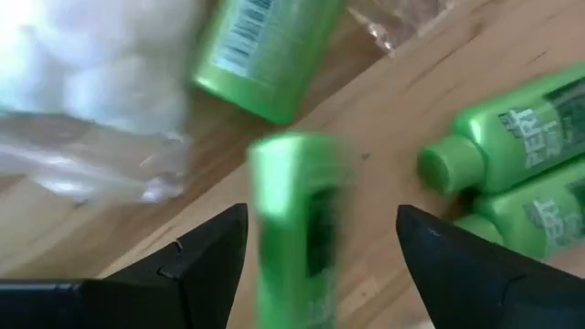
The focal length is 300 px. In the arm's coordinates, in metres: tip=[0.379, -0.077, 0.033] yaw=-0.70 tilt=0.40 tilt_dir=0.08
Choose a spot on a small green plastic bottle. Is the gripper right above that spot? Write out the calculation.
Small green plastic bottle: at (297, 228)
Spot straight below the gripper: (321, 218)
Gap right in the picture ≈ -0.012 m
Gap up in the picture ≈ 0.000 m
Picture right, in the arm's axes = (cos(yaw), sin(yaw)) = (cos(-0.70), sin(-0.70)) = (0.765, -0.644)
Picture up, in the arm's axes = (-sin(yaw), cos(yaw)) = (0.644, 0.765)
Move = gap right × picture right + gap up × picture up = -0.012 × (0.765, -0.644) + 0.000 × (0.644, 0.765) = (-0.009, 0.008) m
Target = tip + move = (0.379, -0.077) + (-0.009, 0.008) = (0.370, -0.069) m
Distance to move = √((-0.009)² + 0.008²) = 0.012 m
Lined up (within 0.02 m)? 0.012 < 0.02, so yes
